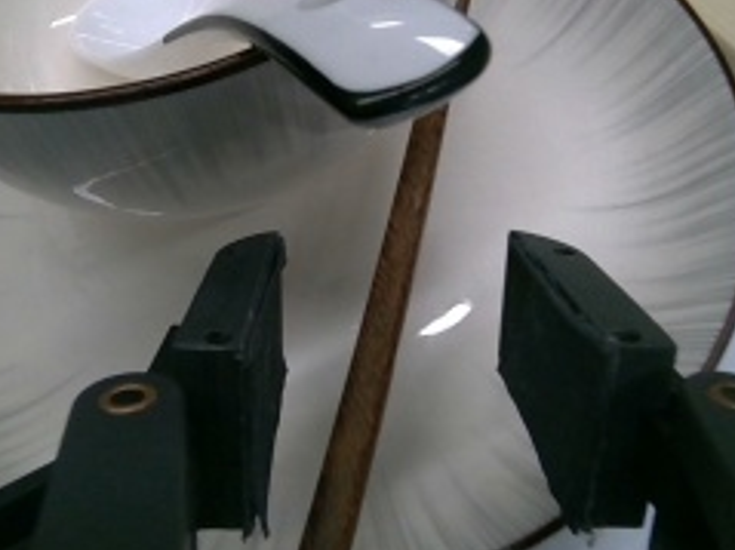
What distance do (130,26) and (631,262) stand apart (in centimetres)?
12.0

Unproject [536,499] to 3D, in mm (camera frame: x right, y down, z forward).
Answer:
(25, 34, 103)

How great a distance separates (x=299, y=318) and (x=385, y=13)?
0.275 ft

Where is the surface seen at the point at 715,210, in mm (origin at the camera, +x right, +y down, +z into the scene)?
(64, -12, 127)

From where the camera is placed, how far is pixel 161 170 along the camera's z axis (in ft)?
0.323

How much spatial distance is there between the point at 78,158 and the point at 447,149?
0.297ft

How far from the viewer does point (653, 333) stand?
7.4 centimetres

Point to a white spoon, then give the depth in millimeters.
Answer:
(321,26), 69 millimeters

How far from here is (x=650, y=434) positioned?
7.4cm

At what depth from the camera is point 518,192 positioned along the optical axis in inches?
6.00

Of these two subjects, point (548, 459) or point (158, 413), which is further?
point (548, 459)

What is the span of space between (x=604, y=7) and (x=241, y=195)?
4.19 inches

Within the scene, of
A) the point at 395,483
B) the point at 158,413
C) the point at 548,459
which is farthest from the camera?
the point at 395,483

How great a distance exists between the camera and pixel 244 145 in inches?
3.82

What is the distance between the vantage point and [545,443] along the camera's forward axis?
0.093m

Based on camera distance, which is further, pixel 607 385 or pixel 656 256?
pixel 656 256

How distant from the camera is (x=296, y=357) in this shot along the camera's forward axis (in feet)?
0.454

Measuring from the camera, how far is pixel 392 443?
5.01 inches
